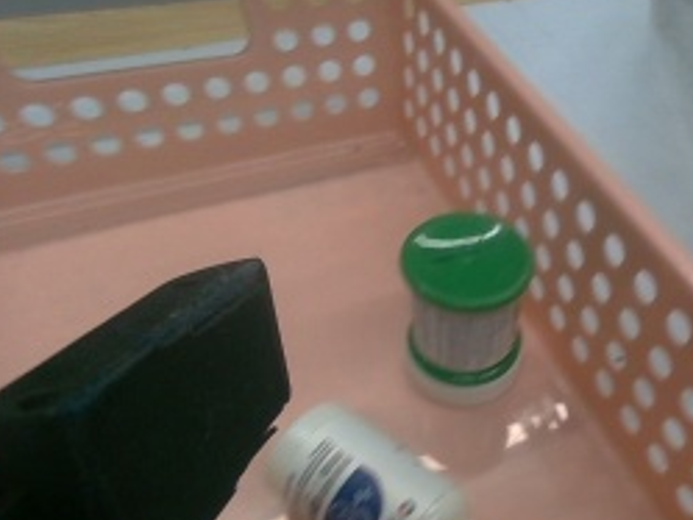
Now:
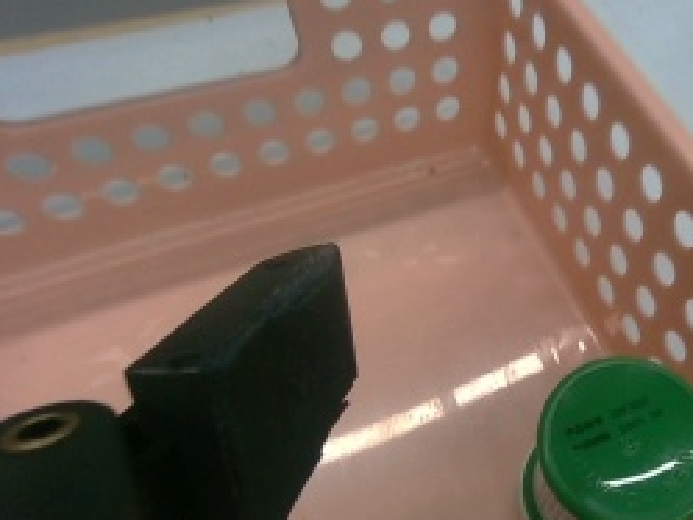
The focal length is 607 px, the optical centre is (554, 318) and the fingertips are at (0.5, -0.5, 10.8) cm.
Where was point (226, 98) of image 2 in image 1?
[193, 74]
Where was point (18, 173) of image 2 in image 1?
[29, 122]
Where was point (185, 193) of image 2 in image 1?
[157, 151]
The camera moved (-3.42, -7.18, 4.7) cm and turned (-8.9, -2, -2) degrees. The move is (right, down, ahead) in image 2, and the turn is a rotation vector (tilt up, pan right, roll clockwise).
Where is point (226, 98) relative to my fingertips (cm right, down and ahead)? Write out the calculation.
Match in image 1: (193, 74)
Lens distortion: small
Corrected for the turn = (193, 74) rotated by (8.9, 2, 2) degrees = (204, -51)
Parallax in y = -51 − 98 = -149 px
Pixels from centre = -51 − 318 = -369 px
Depth = (focal length × move down − pixels from centre × move ahead) ÷ parallax = (607 × (-7.18) − (-369) × 4.7) ÷ (-149) = (-4358.26 − (-1734.3)) ÷ (-149) = -2623.96 ÷ (-149) = 17.6 cm
Right of the camera ≈ -9.6 cm
Down from the camera ≈ -6.5 cm
From the fingertips = (right, down, depth) − fingertips = (-9.6, -6.5, 17.6) − (0.5, -0.5, 10.8) = (-10.1, -6.0, 6.8) cm
Would closing now pinch that exact spot? no
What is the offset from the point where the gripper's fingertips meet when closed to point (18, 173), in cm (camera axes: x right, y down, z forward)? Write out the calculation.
Match in image 1: (29, 122)
Lens distortion: small
Corrected for the turn = (29, 122) rotated by (8.9, 2, 2) degrees = (41, 0)
Parallax in y = 0 − 173 = -173 px
Pixels from centre = 0 − 318 = -318 px
Depth = (focal length × move down − pixels from centre × move ahead) ÷ parallax = (607 × (-7.18) − (-318) × 4.7) ÷ (-173) = (-4358.26 − (-1494.6)) ÷ (-173) = -2863.66 ÷ (-173) = 16.6 cm
Right of the camera ≈ -14.9 cm
Down from the camera ≈ -4.0 cm
From the fingertips = (right, down, depth) − fingertips = (-14.9, -4.0, 16.6) − (0.5, -0.5, 10.8) = (-15.4, -3.5, 5.8) cm
Would closing now pinch that exact spot? no
